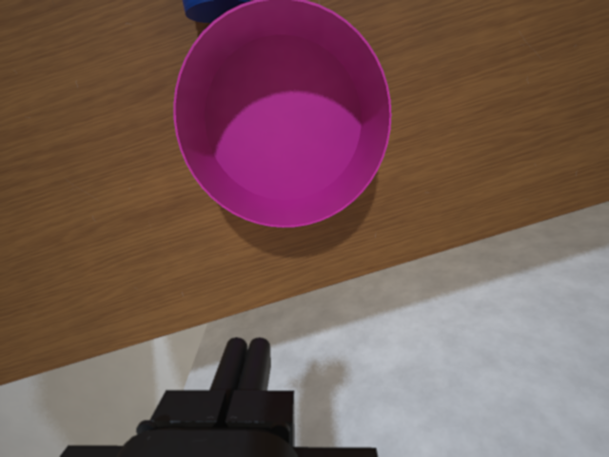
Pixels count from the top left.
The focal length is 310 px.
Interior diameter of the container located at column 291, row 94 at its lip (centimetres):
13.4
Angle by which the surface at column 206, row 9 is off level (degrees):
90
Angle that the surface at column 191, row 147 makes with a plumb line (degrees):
3
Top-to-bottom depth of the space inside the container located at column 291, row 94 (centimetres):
5.5
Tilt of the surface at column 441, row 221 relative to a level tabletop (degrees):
0
